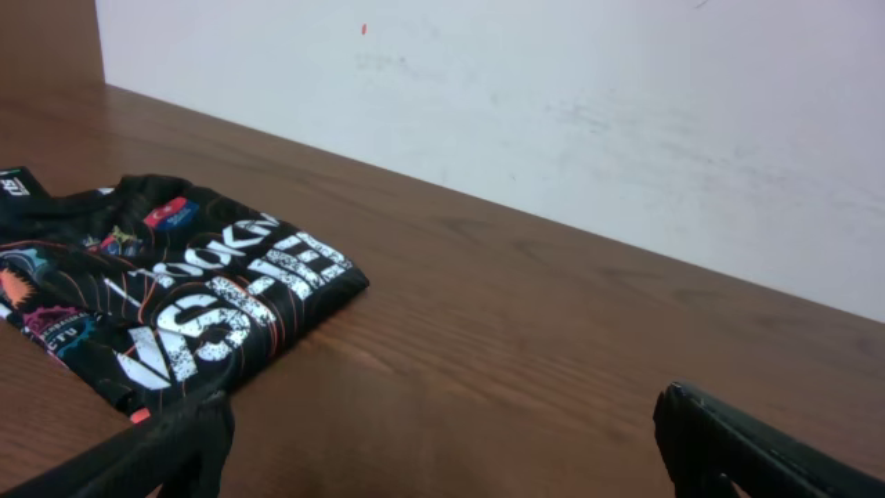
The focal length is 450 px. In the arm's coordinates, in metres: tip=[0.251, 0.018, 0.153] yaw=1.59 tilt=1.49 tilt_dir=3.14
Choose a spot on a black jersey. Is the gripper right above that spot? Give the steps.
Black jersey: at (168, 285)
Spot straight below the gripper: below the picture
Error right in the picture ≈ -0.145 m
Error up in the picture ≈ 0.164 m
Picture right, in the arm's axes = (cos(yaw), sin(yaw)) = (cos(1.59), sin(1.59)) = (-0.019, 1.000)
Picture up, in the arm's axes = (-sin(yaw), cos(yaw)) = (-1.000, -0.019)
Move = error right × picture right + error up × picture up = -0.145 × (-0.019, 1.000) + 0.164 × (-1.000, -0.019) = (-0.161, -0.148) m
New position = tip + move = (0.251, 0.018) + (-0.161, -0.148) = (0.090, -0.130) m
Distance to move = √((-0.161)² + (-0.148)²) = 0.219 m
Lined up (within 0.02 m)? 0.219 ≥ 0.02, so no
